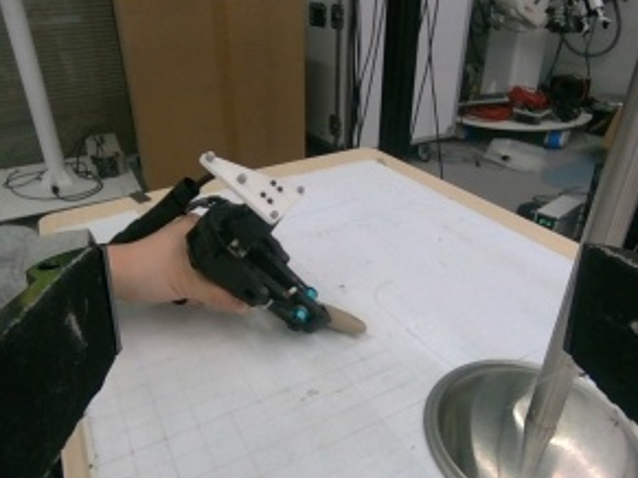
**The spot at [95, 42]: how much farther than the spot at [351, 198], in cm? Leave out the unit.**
138.8

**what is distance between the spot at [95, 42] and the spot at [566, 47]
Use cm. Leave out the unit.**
255.1

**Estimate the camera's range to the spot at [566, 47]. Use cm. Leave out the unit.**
283.4

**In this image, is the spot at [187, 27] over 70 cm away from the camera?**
Yes.

